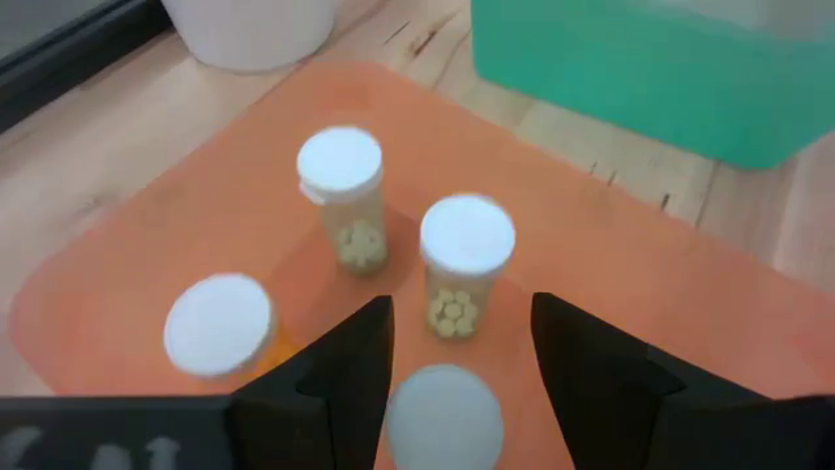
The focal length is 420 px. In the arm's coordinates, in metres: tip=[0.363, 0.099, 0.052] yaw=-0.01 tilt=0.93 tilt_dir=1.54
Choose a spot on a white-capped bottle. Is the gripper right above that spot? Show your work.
White-capped bottle: pixel (444, 417)
Going straight down, the gripper lands at: (444, 377)
Gap right in the picture ≈ -0.006 m
Gap up in the picture ≈ -0.025 m
Picture right, in the arm's axes = (cos(yaw), sin(yaw)) = (cos(-0.01), sin(-0.01)) = (1.000, -0.010)
Picture up, in the arm's axes = (-sin(yaw), cos(yaw)) = (0.010, 1.000)
Move = gap right × picture right + gap up × picture up = -0.006 × (1.000, -0.010) + (-0.025) × (0.010, 1.000) = (-0.006, -0.025) m
New position = tip + move = (0.363, 0.099) + (-0.006, -0.025) = (0.357, 0.074) m
Distance to move = √((-0.006)² + (-0.025)²) = 0.026 m
Lined up (within 0.02 m)? 0.026 ≥ 0.02, so no
